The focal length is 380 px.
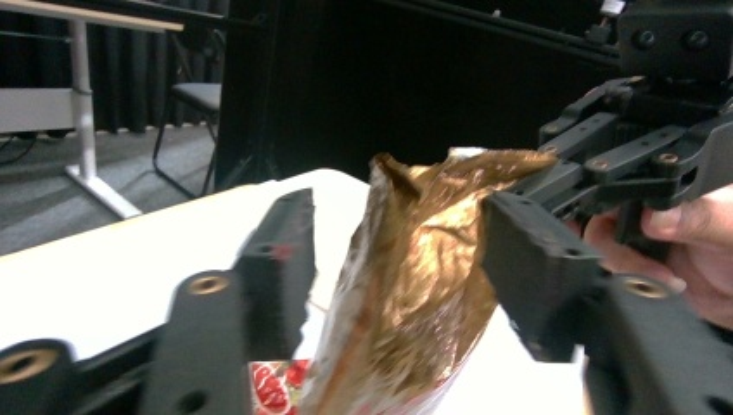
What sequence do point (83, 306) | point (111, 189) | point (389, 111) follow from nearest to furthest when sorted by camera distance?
point (83, 306) → point (389, 111) → point (111, 189)

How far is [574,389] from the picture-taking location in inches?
14.87

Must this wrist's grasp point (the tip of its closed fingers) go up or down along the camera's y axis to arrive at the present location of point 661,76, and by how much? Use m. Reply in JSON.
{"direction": "up", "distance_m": 0.068}

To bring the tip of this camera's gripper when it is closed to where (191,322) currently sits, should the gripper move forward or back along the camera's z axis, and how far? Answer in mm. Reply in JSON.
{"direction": "back", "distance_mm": 53}

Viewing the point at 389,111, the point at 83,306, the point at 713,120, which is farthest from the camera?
the point at 389,111

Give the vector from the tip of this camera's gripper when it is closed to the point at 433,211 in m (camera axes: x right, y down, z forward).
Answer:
(0.012, -0.006, 0.008)

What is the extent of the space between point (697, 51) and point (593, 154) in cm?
5.5

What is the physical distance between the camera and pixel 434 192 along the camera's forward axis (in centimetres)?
12.1

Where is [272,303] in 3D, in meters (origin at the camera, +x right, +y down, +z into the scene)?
(-0.019, 0.019, 0.075)

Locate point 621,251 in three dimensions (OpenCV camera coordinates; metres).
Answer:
(0.129, 0.022, 0.189)

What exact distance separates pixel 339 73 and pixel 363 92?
104 mm

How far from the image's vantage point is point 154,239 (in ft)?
1.365

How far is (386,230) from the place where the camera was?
0.337 ft

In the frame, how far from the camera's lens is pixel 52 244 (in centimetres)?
36.9

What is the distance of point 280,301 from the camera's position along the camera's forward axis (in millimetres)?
75

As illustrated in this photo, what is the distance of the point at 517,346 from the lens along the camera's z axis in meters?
0.414

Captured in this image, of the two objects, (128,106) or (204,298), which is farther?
(128,106)

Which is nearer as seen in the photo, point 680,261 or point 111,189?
point 680,261

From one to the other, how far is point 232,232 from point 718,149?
44.6 centimetres

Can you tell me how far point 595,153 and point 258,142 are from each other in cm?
132.7

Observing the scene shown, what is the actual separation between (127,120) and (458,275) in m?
2.563

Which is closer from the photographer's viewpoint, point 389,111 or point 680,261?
point 680,261

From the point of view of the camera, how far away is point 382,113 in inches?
45.34

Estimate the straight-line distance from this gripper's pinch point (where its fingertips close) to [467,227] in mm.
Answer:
27

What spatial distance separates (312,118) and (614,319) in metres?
1.281

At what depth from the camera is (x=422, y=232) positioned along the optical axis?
119 millimetres

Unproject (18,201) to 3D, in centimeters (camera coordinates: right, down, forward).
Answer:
(-131.2, -2.5, 140.2)
